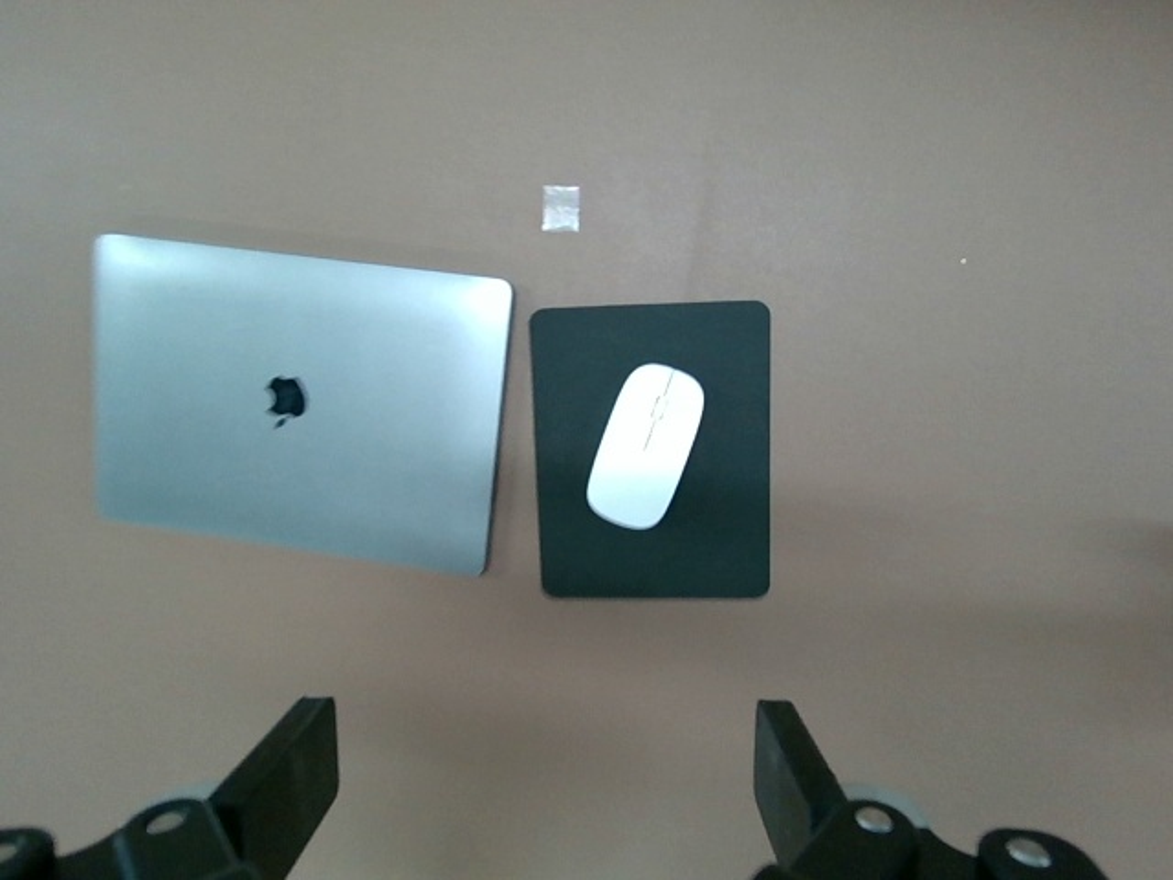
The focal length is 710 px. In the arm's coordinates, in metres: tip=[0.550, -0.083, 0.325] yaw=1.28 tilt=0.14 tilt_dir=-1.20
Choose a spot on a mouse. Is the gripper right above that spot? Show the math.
Mouse: at (646, 448)
Going straight down, the gripper lands at: (631, 454)
Error right in the image: about 0.010 m
Error up in the image: about 0.004 m
Image right, in the arm's axes = (cos(yaw), sin(yaw)) = (cos(1.28), sin(1.28)) = (0.287, 0.958)
Image up, in the arm's axes = (-sin(yaw), cos(yaw)) = (-0.958, 0.287)
Move = error right * image right + error up * image up = 0.010 * (0.287, 0.958) + 0.004 * (-0.958, 0.287) = (-0.001, 0.011) m
New position = tip + move = (0.550, -0.083) + (-0.001, 0.011) = (0.549, -0.072) m
Distance to move = sqrt((-0.001)^2 + 0.011^2) = 0.011 m
Lined up (within 0.02 m)? 0.011 < 0.02, so yes
